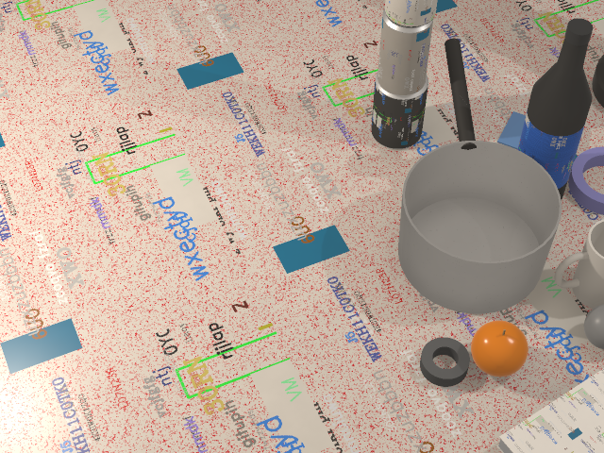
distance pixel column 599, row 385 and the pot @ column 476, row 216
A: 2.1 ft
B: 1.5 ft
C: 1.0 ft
C: 1.0 ft
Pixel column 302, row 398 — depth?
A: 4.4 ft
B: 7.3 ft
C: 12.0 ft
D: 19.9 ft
A: 4.4 ft
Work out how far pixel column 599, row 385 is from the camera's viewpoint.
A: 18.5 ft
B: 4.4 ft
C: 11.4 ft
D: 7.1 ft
B: 4.4 ft
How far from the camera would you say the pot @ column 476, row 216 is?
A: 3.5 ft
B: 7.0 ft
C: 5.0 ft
C: 5.0 ft
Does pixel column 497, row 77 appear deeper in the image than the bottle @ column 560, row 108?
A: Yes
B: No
A: Yes
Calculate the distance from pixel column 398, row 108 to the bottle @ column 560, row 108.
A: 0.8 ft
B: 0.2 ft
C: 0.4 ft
A: 0.8 ft
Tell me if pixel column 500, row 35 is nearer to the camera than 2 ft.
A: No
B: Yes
A: No
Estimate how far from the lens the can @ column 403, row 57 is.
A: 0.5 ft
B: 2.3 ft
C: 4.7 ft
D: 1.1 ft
C: 4.7 ft
